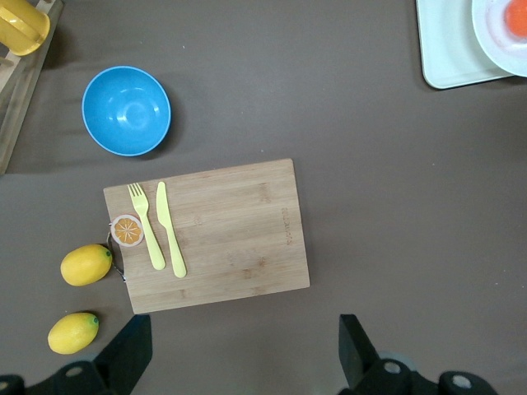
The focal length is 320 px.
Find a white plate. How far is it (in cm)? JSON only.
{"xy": [454, 58], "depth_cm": 54.1}
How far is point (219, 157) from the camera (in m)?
0.555
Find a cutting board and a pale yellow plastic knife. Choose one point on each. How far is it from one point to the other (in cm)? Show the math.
Cutting board: at (236, 220), depth: about 56.0 cm
Pale yellow plastic knife: at (161, 202), depth: about 54.8 cm
Offset in the image plane: about 13.2 cm
Depth offset = 56.0 - 54.8 = 1.2 cm
Distance = sqrt(offset in the image plane^2 + depth offset^2) = sqrt(13.2^2 + 1.2^2) = 13.3 cm
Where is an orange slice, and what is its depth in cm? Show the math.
Pixel: (125, 228)
Opposite edges: (110, 230), (142, 230)
Size in the image = 142 - 110 = 32 px
Actual size: about 5.6 cm
Depth = focal length * actual size / size in the image = 320 * 5.6 / 32 = 56.0 cm
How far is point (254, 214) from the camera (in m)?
0.559
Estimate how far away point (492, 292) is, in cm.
61.3
